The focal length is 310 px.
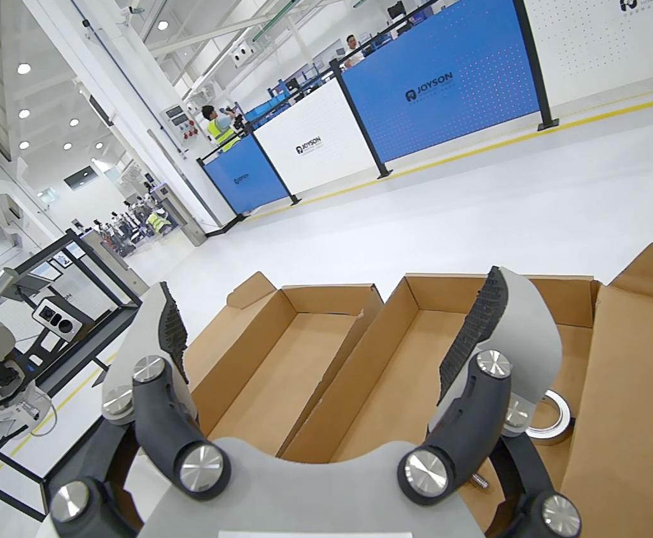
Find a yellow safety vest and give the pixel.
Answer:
(220,126)

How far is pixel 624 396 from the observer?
211mm

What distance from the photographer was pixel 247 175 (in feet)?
13.163

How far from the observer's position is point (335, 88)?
283.8cm

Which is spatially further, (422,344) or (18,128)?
(18,128)

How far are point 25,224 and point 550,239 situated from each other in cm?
689.8

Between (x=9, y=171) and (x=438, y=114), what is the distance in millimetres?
6479

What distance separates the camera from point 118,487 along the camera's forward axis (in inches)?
2.71

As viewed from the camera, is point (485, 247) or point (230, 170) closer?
point (485, 247)

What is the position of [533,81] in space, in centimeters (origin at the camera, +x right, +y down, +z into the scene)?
(150.8, -137.9, 216.6)

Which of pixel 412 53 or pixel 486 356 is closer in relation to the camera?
pixel 486 356

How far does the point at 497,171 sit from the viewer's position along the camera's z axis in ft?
6.718

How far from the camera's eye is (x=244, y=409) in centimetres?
47.2

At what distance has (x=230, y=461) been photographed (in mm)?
63

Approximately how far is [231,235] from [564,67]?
3.897m

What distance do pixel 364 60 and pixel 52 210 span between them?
17.336 feet

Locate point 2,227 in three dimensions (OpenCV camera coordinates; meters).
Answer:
(-5.345, -0.675, 4.727)

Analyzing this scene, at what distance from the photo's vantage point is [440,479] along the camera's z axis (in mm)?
57
